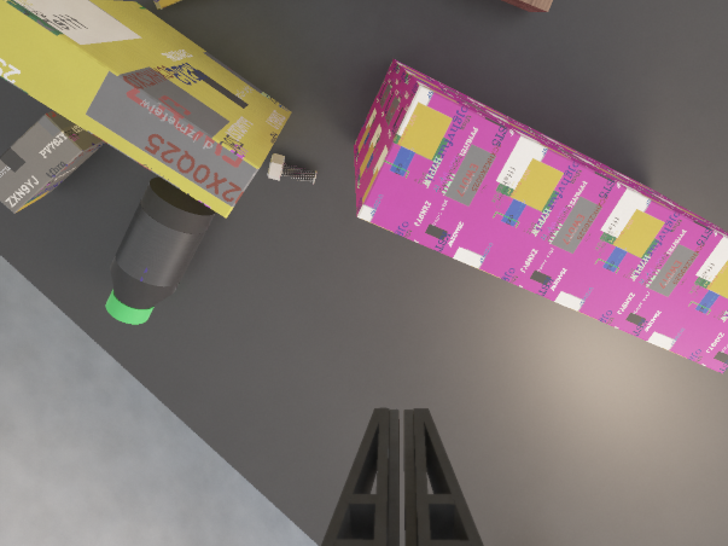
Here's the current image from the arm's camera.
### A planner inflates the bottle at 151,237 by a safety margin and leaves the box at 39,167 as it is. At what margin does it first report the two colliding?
About 38 mm

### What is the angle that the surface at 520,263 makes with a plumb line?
About 90 degrees

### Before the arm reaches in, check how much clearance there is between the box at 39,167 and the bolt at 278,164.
About 106 mm

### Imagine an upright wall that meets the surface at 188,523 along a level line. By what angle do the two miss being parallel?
About 0 degrees

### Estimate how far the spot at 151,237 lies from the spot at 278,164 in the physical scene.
About 94 mm

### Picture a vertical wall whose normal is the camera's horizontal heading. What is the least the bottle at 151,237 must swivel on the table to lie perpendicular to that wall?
About 34 degrees

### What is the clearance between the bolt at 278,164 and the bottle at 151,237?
About 42 mm

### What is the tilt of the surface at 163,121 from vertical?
About 90 degrees

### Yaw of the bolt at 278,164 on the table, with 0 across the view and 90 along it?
About 16 degrees

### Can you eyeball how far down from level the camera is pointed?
About 66 degrees

